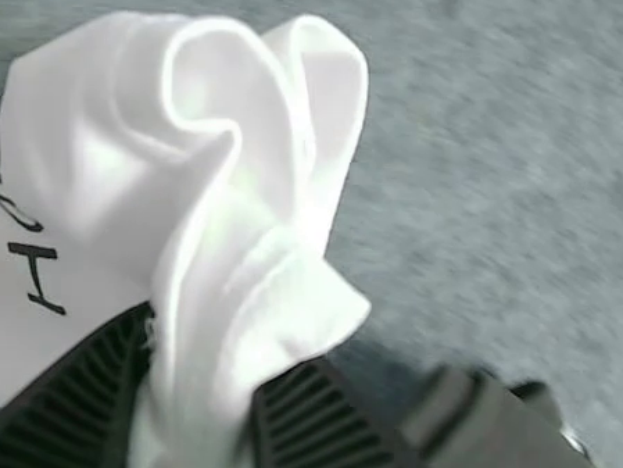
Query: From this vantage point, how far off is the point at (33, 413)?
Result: Approximately 0.090m
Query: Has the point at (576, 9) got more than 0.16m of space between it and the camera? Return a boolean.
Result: True
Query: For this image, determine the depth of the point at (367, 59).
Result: Approximately 0.284m
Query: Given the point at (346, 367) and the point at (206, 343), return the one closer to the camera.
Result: The point at (206, 343)
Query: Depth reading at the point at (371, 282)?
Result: Approximately 0.271m
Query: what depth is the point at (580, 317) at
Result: Approximately 0.294m
